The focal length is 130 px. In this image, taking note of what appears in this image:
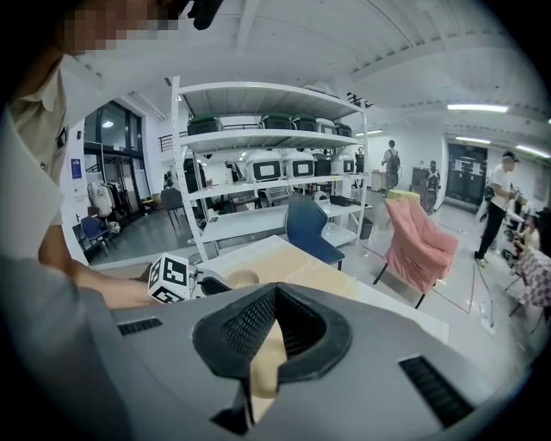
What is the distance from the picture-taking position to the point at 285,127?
3.639 ft

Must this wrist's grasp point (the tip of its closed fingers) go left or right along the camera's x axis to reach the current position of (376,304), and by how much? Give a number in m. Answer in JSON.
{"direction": "right", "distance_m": 0.286}

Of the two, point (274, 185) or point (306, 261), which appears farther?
point (274, 185)

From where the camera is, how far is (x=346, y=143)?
1.365 m

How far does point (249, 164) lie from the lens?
101.9cm

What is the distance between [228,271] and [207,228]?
2.855 feet

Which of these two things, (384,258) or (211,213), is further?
(211,213)

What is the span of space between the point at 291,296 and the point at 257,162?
1.080 metres

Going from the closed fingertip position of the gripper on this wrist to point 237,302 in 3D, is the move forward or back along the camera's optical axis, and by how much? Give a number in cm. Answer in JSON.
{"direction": "back", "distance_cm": 3.5}

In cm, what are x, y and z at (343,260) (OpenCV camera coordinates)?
(87.5, 55.3, 157.6)

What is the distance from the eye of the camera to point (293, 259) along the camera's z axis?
1.704 ft

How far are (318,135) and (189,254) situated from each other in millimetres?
2080

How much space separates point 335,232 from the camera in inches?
74.91

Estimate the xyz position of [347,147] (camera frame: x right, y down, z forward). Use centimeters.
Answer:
(107.3, -108.9, 170.2)

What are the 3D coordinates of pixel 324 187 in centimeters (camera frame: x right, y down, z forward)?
(136.2, -91.6, 359.1)

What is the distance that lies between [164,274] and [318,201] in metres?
2.057

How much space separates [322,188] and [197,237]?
3441 millimetres

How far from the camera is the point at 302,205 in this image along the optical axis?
4.038 ft

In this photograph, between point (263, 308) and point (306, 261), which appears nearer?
point (263, 308)

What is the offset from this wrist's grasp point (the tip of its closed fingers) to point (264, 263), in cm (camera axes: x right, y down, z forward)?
(-4.3, 13.0, 40.4)

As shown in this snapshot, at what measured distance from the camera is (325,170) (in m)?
1.365

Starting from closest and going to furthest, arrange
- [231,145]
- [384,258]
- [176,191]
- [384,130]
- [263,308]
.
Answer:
[263,308] → [384,258] → [231,145] → [176,191] → [384,130]

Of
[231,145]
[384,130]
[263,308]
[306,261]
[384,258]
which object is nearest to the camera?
[263,308]

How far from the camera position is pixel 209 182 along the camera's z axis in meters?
1.869

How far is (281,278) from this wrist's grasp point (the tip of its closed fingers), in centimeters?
35.7

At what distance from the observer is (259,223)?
126.7 cm

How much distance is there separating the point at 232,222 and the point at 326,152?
1.802 meters
